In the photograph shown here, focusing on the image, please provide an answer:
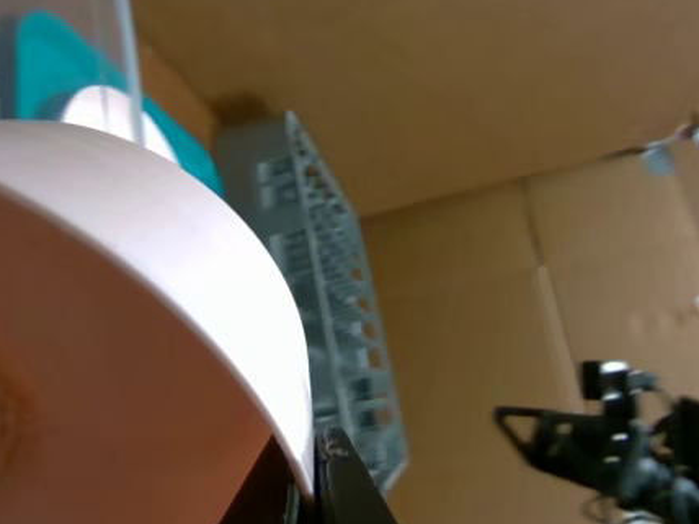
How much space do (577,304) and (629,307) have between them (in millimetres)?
99

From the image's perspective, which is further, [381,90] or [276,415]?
[381,90]

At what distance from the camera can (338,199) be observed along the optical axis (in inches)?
37.47

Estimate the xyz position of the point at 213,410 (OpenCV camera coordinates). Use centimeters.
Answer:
(-3.3, 3.5, 12.4)

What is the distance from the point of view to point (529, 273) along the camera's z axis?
1.170m

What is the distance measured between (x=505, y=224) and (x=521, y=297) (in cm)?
16.6

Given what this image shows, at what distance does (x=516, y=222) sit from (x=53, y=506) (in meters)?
1.167

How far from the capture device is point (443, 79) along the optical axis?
74.3cm

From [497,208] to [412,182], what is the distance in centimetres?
24.0

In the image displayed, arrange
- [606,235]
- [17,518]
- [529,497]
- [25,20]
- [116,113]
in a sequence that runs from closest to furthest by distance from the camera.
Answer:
[17,518] < [116,113] < [25,20] < [529,497] < [606,235]

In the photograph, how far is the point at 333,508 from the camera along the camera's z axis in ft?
0.210

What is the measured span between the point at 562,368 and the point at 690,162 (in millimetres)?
510

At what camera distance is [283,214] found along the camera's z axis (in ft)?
2.055

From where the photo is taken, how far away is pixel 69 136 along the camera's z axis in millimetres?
85

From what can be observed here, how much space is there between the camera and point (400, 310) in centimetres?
120.0

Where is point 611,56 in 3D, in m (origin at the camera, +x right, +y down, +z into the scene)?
(0.369, -0.292, 0.776)

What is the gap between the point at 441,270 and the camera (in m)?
1.204

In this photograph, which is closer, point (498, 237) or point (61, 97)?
point (61, 97)

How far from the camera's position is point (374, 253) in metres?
1.238

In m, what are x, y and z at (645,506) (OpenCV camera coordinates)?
(0.284, 0.236, 0.528)

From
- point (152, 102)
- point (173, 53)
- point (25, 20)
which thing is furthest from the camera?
point (173, 53)

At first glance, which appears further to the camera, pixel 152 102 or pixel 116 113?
pixel 152 102
